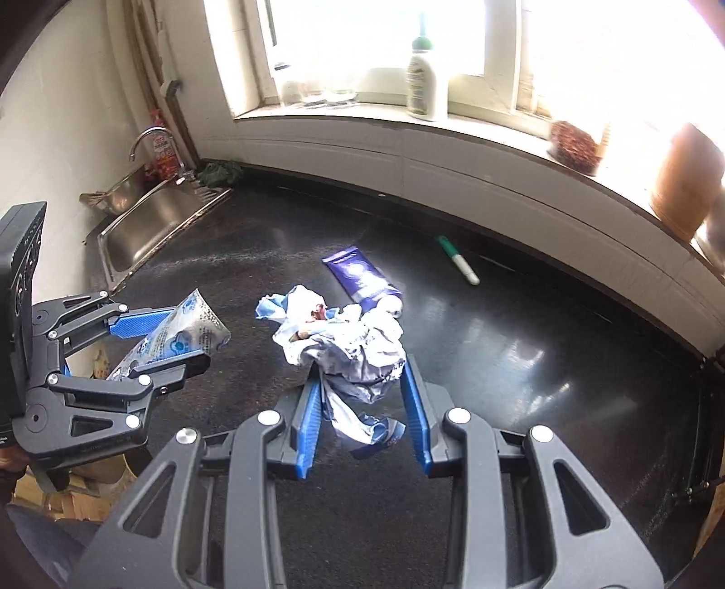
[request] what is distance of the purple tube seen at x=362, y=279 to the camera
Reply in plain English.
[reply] Depth: 36.7 centimeters.
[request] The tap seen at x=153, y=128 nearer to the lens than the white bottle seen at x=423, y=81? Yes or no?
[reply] No.
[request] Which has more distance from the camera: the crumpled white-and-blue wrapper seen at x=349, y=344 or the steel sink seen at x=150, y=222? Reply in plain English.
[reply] The steel sink is more distant.
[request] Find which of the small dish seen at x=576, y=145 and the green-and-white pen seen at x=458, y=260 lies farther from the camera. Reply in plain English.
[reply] It would be the green-and-white pen.
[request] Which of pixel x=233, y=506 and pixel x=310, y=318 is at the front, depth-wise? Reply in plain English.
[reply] Pixel x=233, y=506 sits closer.
